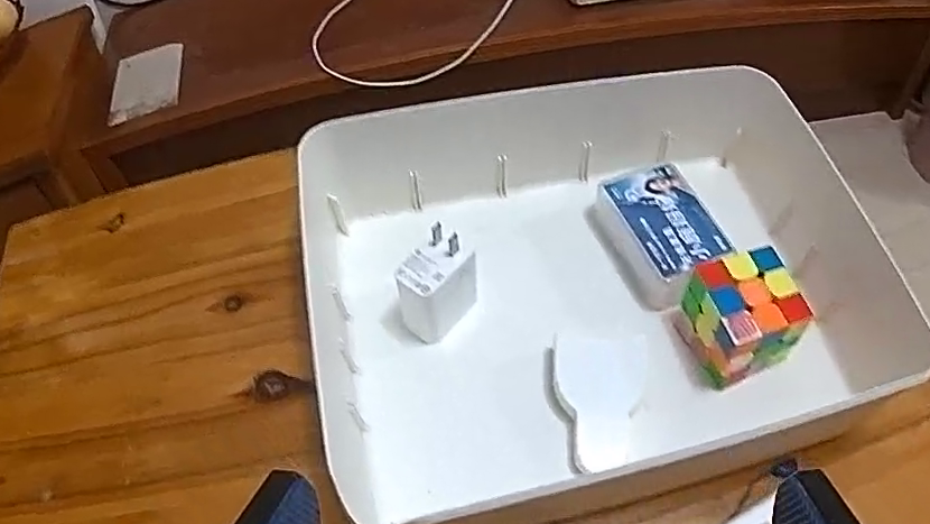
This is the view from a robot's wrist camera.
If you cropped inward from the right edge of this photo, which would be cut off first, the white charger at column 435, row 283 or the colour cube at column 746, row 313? The colour cube
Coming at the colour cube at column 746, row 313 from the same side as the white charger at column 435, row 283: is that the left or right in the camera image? Left
